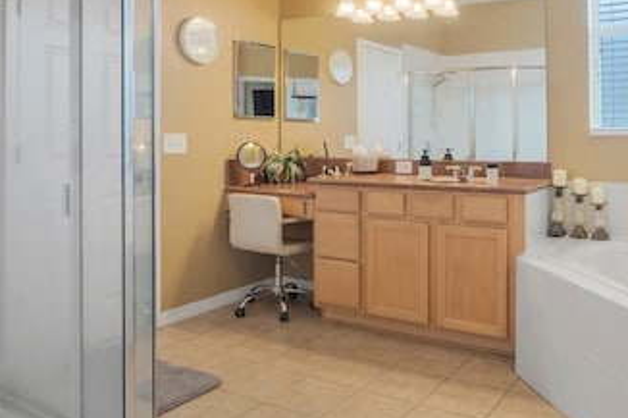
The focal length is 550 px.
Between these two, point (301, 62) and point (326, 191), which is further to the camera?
point (301, 62)

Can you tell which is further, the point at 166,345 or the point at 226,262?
the point at 226,262

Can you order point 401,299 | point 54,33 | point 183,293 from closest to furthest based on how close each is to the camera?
point 54,33 < point 401,299 < point 183,293

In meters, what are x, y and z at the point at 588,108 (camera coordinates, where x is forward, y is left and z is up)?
(2.87, -1.57, 0.57)

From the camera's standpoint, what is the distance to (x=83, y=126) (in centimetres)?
218

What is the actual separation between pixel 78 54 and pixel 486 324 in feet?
7.24

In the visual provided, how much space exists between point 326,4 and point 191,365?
8.33 feet

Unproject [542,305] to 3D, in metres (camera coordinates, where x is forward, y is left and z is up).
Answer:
(2.38, -1.04, -0.44)

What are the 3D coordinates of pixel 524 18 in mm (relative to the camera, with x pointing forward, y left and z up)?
(3015, -1257, 1137)

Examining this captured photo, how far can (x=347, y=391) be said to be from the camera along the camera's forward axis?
259cm

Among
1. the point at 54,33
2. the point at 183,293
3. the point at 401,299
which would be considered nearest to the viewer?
the point at 54,33

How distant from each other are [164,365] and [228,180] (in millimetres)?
1371

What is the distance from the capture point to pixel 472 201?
2.77 m

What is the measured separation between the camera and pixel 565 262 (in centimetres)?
247

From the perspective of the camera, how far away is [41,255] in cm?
249

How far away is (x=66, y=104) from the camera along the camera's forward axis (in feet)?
7.59

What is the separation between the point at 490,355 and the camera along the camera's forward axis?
2868 mm

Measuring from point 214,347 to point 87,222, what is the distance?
1.24m

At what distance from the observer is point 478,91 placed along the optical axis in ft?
10.5

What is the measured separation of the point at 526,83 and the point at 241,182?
2050 millimetres

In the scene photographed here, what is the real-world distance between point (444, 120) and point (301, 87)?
4.07 feet

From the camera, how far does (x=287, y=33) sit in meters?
4.15

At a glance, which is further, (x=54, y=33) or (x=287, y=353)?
(x=287, y=353)
